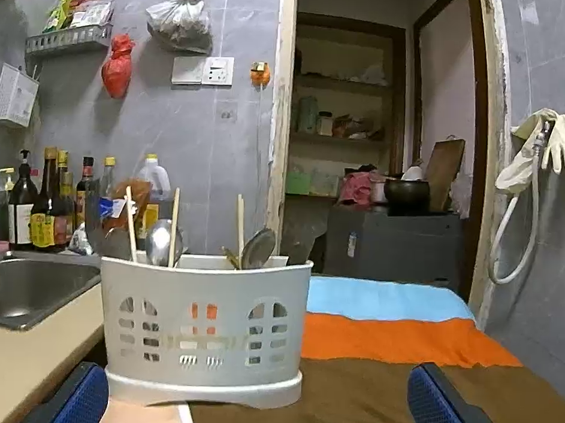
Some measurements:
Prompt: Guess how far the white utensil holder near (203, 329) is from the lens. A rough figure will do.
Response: approximately 29 cm

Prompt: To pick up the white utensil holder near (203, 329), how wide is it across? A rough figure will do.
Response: approximately 17 cm

